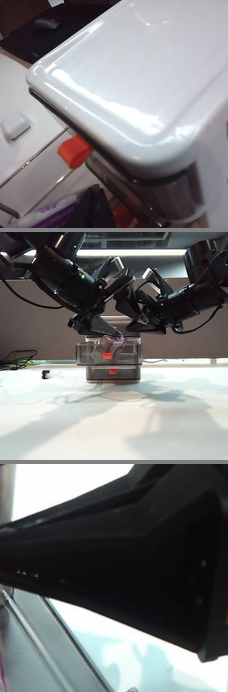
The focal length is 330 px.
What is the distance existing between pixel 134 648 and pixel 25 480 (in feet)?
0.584

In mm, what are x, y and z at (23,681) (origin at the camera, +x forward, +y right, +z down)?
(220, -57, 66)

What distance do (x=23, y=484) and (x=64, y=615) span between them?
13.0 cm

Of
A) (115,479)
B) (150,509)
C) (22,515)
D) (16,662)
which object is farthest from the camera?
(22,515)

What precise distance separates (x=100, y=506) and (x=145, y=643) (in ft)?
0.554

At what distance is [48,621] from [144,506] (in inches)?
6.48

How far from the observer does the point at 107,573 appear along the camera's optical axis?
11.2cm

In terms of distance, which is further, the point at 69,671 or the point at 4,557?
the point at 69,671

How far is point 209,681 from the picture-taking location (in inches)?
9.97

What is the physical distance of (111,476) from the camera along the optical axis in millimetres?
338

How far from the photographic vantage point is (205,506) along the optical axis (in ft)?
0.272

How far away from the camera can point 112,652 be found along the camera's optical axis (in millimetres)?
245

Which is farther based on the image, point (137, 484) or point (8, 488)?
point (8, 488)

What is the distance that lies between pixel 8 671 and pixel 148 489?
0.164 metres

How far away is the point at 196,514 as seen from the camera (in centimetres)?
8.5

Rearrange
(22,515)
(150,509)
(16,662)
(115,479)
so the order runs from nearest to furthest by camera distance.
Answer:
(150,509)
(115,479)
(16,662)
(22,515)

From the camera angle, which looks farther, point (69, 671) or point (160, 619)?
point (69, 671)

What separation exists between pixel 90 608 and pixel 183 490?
0.049 m

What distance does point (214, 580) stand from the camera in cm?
8.9

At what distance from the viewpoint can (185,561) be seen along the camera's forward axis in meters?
0.110

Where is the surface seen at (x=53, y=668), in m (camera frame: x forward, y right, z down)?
(0.229, -0.040, 0.061)

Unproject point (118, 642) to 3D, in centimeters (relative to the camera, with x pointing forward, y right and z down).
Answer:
(25.0, 0.3, 4.8)

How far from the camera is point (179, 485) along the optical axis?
9.0 centimetres
